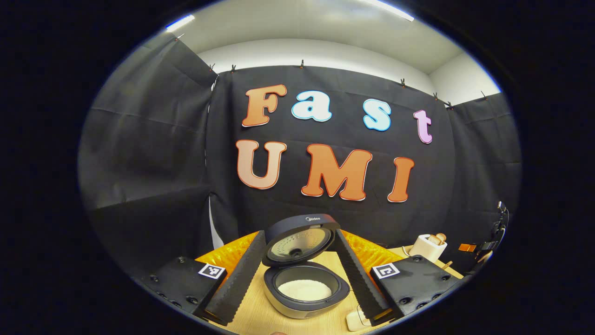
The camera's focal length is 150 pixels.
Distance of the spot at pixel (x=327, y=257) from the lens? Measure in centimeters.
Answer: 67.7cm
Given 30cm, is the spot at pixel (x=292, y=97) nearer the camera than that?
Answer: no
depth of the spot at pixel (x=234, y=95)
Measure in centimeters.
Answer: 82.9cm
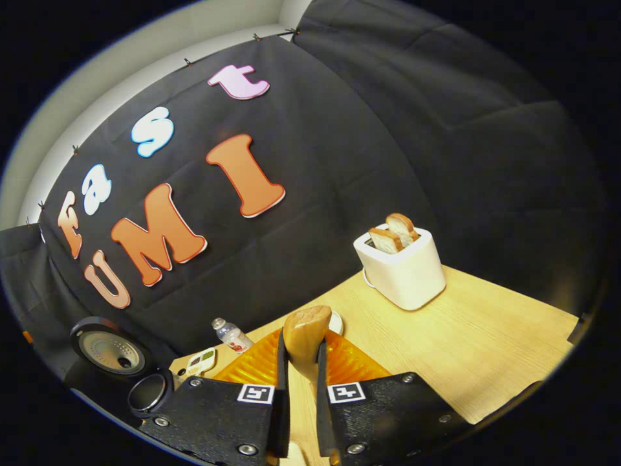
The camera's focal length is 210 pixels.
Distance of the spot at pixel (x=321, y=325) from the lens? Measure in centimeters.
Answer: 10.8cm
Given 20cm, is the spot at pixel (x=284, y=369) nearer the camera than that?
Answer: yes
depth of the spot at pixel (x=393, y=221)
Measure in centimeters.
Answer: 41.4cm
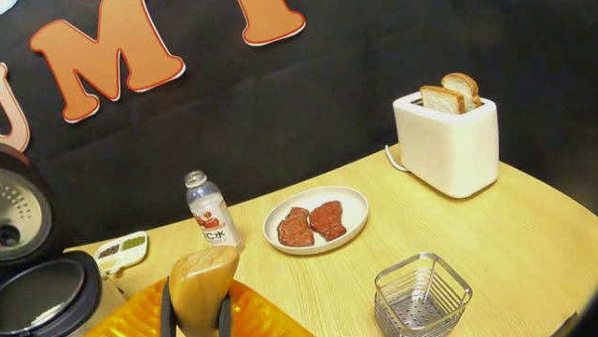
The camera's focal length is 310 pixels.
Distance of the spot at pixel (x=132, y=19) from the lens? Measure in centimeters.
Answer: 54.8cm
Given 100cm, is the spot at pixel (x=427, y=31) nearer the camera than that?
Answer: yes
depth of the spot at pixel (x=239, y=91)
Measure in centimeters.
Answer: 69.6cm
